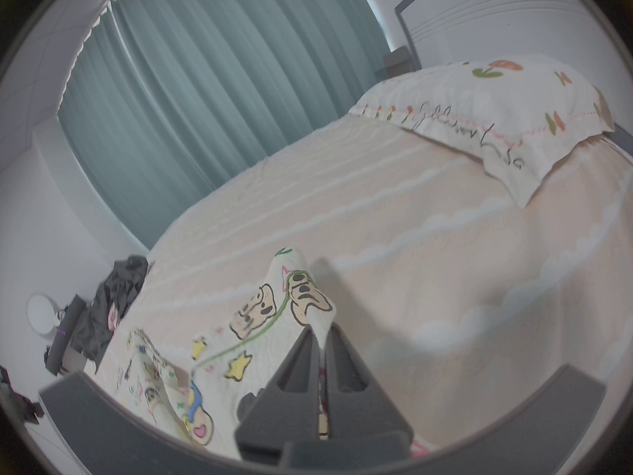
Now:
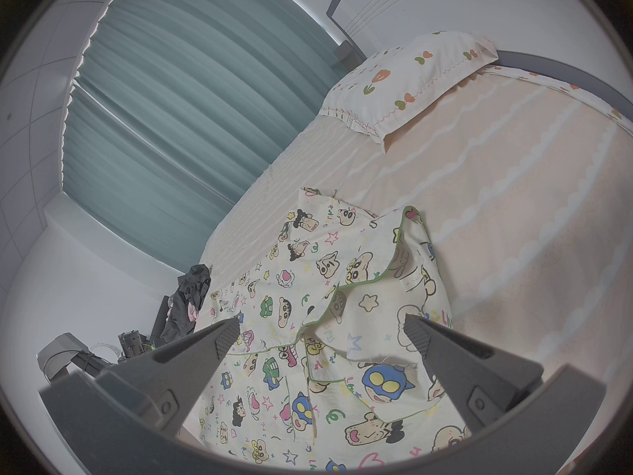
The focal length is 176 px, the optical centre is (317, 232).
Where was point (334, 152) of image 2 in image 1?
[375, 161]
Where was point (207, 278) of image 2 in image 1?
[139, 281]
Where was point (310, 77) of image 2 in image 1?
[348, 75]
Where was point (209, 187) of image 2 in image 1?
[194, 162]
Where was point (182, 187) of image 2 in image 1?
[166, 152]
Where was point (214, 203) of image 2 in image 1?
[192, 181]
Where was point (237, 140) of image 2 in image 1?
[242, 118]
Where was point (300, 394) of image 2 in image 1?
out of view
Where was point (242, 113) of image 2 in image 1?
[257, 89]
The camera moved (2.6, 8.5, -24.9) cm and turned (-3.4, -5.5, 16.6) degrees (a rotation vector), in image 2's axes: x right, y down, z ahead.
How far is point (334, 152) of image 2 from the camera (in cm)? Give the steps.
In image 1: (375, 161)
Lens distortion: small
With the camera's turn undone = (375, 161) rotated by (3.4, 5.5, -16.6) degrees = (370, 129)
Parallax in x = 370 - 334 = 36 px
Pixels from centre = 370 - 317 = 53 px
Depth = (focal length * move right - pixels from centre * move ahead) / parallax = (176 * 2.6 - 53 * (-24.9)) / 36 = (457.6 - (-1319.7)) / 36 = 1777.3 / 36 = 49.4 cm
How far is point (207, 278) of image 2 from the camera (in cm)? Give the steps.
In image 1: (139, 281)
Lens distortion: too large to triangulate
Estimated depth: about 77.1 cm
